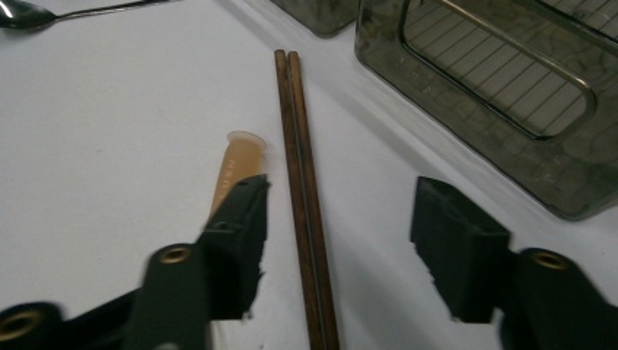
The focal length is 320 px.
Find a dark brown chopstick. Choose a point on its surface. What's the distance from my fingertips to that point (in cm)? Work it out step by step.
Where the fingertips would meet: pixel (333, 193), depth ~ 11.2 cm
Dark brown chopstick: pixel (299, 156), depth ~ 16.7 cm
Forward = object depth - fingertip depth = 16.7 - 11.2 = 5.5 cm
Right of the fingertips ~ -1.4 cm
Down from the fingertips ~ -1.6 cm
Distance = sqrt(forward**2 + right**2 + down**2) = sqrt(5.5**2 + (-1.4)**2 + (-1.6)**2) = 5.9 cm
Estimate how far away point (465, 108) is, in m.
0.15
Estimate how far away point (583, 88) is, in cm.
10.4
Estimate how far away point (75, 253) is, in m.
0.16
